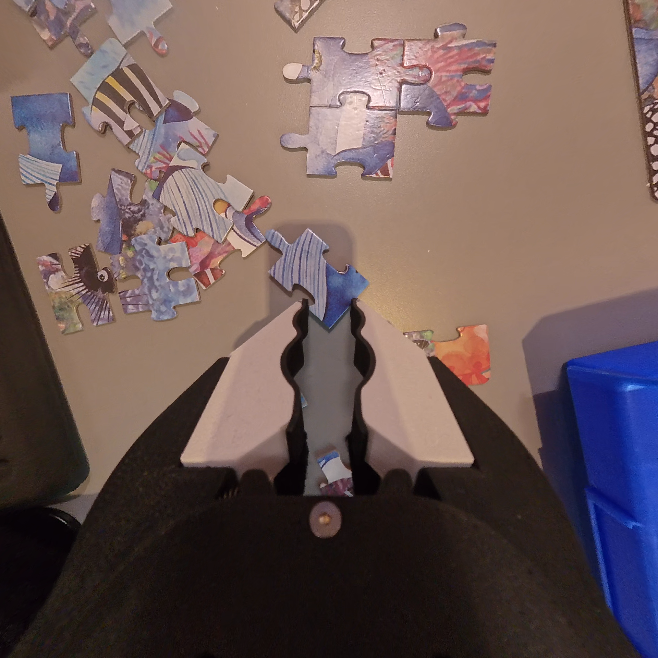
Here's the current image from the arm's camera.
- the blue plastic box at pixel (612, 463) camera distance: 0.117 metres
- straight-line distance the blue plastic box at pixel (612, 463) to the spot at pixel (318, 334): 0.144 metres
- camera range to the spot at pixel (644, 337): 0.152 metres
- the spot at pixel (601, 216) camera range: 0.147 metres
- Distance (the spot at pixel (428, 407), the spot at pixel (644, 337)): 0.166 metres
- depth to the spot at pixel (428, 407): 0.076 metres
